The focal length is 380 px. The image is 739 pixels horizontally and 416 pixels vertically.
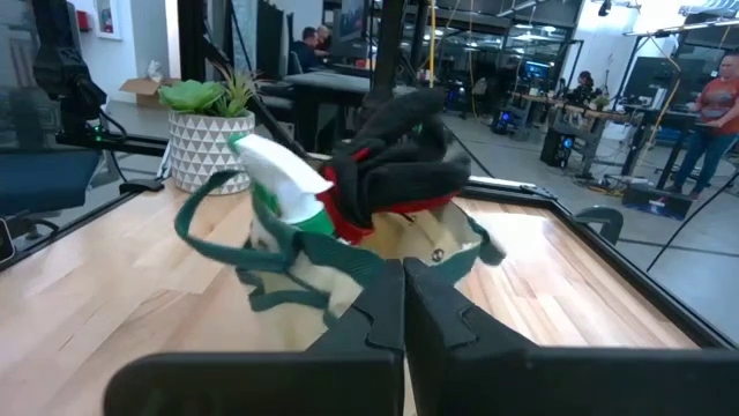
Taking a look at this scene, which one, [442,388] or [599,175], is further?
[599,175]

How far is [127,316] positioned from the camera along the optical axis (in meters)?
0.328

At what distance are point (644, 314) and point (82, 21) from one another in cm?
647.7

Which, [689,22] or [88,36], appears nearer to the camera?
[689,22]

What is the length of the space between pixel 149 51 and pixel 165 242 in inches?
239.38

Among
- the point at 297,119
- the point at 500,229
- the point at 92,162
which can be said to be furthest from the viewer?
the point at 92,162

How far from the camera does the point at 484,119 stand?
6018mm

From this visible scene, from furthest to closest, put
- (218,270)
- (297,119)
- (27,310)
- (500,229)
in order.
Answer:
(297,119) > (500,229) > (218,270) > (27,310)

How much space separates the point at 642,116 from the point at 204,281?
5265 mm

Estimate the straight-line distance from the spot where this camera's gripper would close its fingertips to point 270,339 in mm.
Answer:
253

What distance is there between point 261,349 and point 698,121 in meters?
5.122

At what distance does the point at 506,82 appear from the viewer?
5.650 meters

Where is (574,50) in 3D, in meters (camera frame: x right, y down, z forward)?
(2.876, -2.212, 5.111)

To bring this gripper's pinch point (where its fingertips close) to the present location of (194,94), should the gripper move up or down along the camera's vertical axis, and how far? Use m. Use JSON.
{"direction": "up", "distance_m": 0.196}

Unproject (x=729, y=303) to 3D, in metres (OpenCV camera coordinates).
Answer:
(2.245, 0.574, 2.290)

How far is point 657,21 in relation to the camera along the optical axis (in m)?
4.432

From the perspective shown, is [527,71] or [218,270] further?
[527,71]

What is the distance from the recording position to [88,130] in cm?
74.0

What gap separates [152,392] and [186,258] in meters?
0.432

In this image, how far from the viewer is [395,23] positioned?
2.240 feet

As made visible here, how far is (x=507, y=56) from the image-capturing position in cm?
551.8

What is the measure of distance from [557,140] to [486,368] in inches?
237.91

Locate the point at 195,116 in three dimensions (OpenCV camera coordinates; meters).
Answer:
(-0.252, -0.139, 0.549)

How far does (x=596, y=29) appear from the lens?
4895mm

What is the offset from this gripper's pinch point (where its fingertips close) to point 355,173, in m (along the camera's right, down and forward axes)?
(-0.017, -0.040, 0.111)

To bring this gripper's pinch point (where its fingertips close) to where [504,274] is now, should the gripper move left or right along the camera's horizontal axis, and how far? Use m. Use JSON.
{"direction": "right", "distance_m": 0.170}

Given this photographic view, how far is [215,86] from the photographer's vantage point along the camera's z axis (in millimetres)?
582
